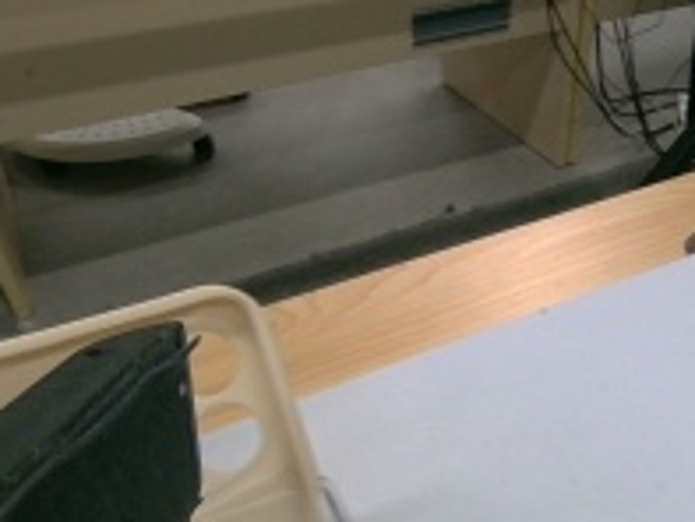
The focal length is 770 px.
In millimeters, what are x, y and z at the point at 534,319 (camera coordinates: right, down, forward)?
(94, 29, 371)

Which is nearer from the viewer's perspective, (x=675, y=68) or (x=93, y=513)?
(x=93, y=513)

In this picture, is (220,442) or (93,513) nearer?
(93,513)

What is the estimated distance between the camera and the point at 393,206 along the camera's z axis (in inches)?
66.21

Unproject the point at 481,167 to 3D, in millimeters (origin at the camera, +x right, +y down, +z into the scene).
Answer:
(318, -218, 1781)

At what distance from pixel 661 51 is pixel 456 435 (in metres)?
1.615

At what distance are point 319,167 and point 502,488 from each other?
157.8 centimetres

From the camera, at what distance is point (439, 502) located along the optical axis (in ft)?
0.948

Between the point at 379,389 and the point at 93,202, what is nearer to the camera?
the point at 379,389

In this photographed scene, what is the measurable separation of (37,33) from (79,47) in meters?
0.059

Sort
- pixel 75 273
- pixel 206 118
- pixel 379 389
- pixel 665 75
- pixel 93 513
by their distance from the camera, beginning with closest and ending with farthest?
pixel 93 513 < pixel 379 389 < pixel 75 273 < pixel 665 75 < pixel 206 118

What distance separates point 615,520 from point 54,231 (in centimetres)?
160.9

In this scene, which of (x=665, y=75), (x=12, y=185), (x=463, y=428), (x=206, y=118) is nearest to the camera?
(x=463, y=428)

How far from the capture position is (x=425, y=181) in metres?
1.752

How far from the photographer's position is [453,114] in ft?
6.593

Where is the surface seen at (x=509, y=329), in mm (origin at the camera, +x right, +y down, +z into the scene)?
(80, 34, 366)

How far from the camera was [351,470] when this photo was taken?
0.307m

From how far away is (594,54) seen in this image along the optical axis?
1.620 meters

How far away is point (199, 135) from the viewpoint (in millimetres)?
1875

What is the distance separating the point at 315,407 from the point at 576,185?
1474mm

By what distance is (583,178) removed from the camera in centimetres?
170.6

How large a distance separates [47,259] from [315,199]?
549mm

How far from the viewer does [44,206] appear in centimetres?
179.6
